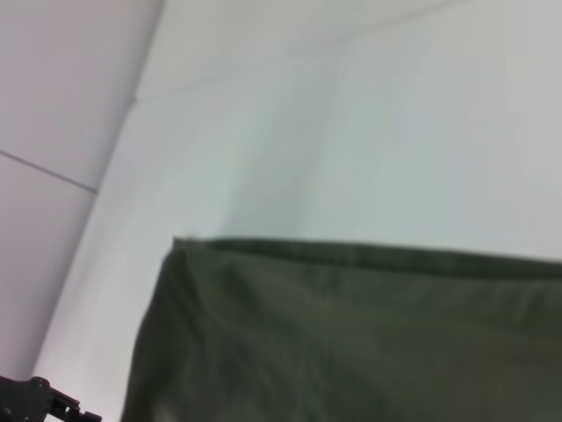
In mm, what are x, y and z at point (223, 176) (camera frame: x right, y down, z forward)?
(-72, -42, 604)

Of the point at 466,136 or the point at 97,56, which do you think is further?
the point at 97,56

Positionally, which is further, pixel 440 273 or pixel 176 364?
pixel 176 364

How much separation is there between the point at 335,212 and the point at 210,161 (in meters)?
0.240

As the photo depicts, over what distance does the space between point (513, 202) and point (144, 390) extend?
40.8 cm

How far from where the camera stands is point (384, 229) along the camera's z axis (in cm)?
40.3

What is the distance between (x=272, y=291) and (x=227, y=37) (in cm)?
39.3

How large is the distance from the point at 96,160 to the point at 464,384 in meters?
0.728

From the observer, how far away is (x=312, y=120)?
51.6 cm

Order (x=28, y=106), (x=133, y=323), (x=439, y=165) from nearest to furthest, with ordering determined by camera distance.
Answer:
(x=439, y=165) → (x=133, y=323) → (x=28, y=106)

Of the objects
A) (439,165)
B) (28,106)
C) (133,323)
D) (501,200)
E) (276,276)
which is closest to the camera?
(501,200)

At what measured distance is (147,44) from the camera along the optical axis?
931 mm

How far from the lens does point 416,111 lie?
0.420m

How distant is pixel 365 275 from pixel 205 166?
30.6 cm

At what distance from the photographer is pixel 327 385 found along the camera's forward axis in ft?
1.290

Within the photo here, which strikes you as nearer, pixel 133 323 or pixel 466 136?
pixel 466 136

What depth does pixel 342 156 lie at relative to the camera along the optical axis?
46.7cm

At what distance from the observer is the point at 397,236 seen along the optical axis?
391mm

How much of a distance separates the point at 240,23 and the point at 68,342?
49.9cm

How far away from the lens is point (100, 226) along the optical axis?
0.819 m

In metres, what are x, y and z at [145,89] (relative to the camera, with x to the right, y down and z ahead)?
(-0.230, -0.202, 0.872)

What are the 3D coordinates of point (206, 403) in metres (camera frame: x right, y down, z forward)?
(-0.072, 0.173, 0.485)

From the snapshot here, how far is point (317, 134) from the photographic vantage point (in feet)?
1.649
